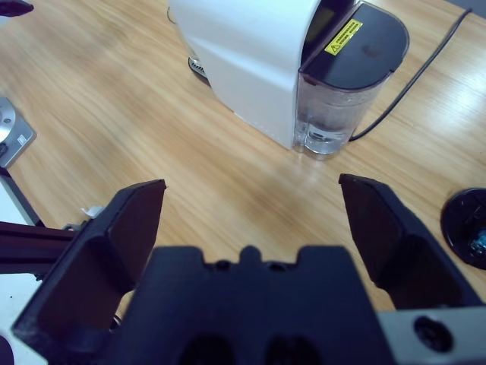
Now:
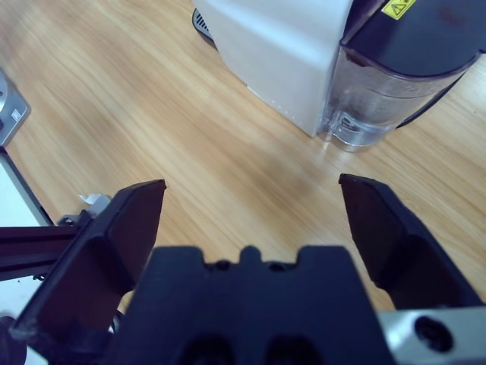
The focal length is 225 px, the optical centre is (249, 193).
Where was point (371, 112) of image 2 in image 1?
[329, 121]
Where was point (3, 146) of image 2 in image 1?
[6, 168]
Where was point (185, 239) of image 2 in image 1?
[183, 243]
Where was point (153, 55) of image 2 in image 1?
[154, 90]
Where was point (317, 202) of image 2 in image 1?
[297, 202]
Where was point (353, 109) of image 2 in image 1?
[316, 121]
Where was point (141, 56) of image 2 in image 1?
[143, 90]
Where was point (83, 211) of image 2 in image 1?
[84, 222]
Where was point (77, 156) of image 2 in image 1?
[80, 174]
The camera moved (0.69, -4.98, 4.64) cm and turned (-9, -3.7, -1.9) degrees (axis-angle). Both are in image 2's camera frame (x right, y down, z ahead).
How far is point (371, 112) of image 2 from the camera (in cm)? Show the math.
In image 1: (329, 121)
Lens distortion: small
Corrected for the turn = (329, 121) rotated by (9, 3.7, 1.9) degrees = (355, 80)
Shift in y = 80 - 112 = -32 px
Pixels from centre = 80 - 193 = -113 px
Depth = (focal length * move down - pixels from centre * move ahead) / shift = (225 * (-4.98) - (-113) * 4.64) / (-32) = (-1120.5 - (-524.32)) / (-32) = -596.18 / (-32) = 18.6 cm
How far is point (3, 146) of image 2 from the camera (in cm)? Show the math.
In image 1: (6, 168)
Lens distortion: too large to triangulate
Estimated depth ~ 42.7 cm
